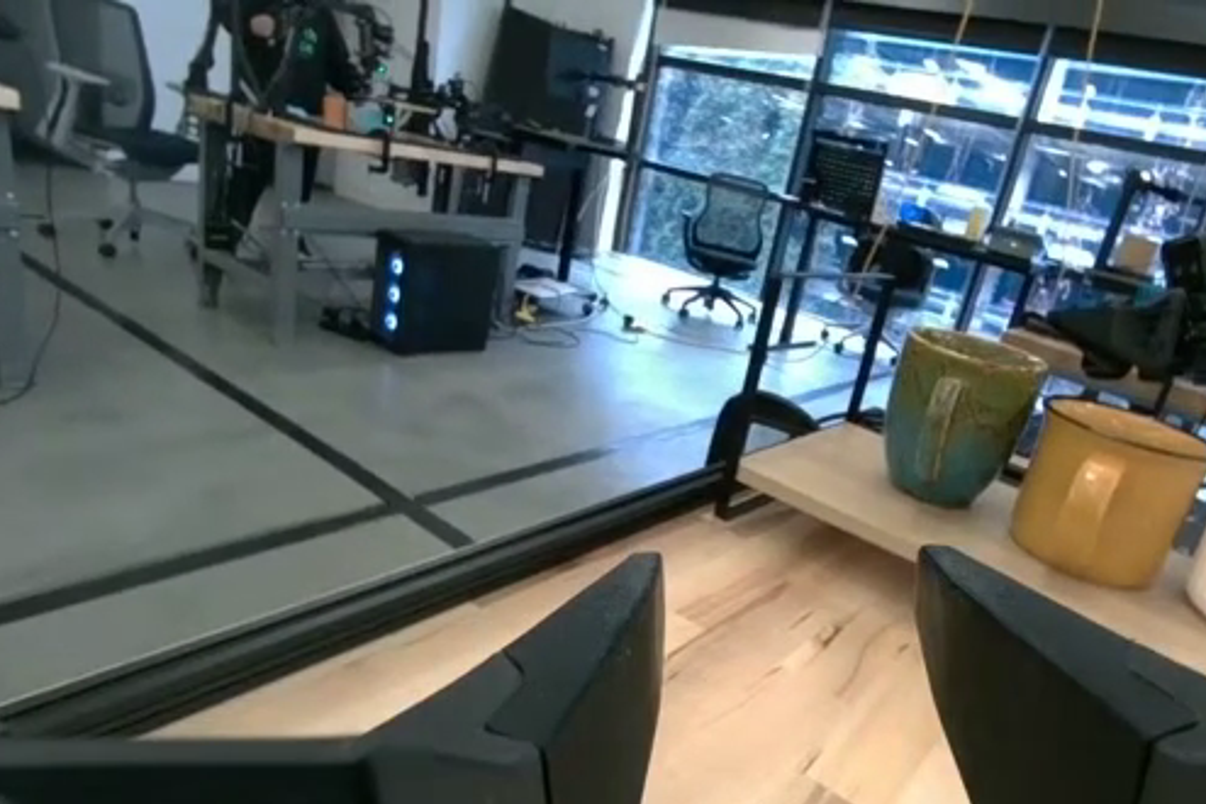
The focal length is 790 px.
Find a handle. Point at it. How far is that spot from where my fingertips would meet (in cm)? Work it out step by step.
Where the fingertips would meet: at (788, 585), depth ≈ 11.0 cm
Handle: at (1100, 473), depth ≈ 46.3 cm
Ahead = object depth - fingertip depth = 46.3 - 11.0 = 35.3 cm
Right of the fingertips ≈ 21.7 cm
Down from the fingertips ≈ -0.3 cm
Straight-line distance = √(ahead² + right² + down²) = √(35.3² + 21.7² + (-0.3)²) = 41.4 cm
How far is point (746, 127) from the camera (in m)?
4.731
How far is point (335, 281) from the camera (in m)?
3.338
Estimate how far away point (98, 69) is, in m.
3.378
